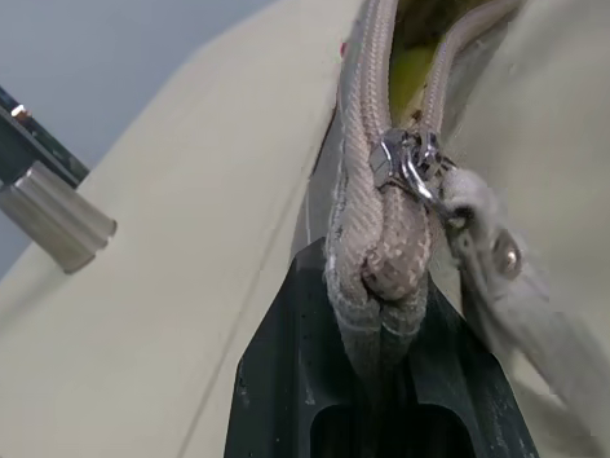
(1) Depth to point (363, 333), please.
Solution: about 6.4 centimeters
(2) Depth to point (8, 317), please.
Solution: about 45.2 centimeters
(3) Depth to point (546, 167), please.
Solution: about 18.9 centimeters
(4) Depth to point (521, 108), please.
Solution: about 22.2 centimeters
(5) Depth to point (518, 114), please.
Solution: about 22.0 centimeters
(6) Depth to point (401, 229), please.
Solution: about 6.4 centimeters
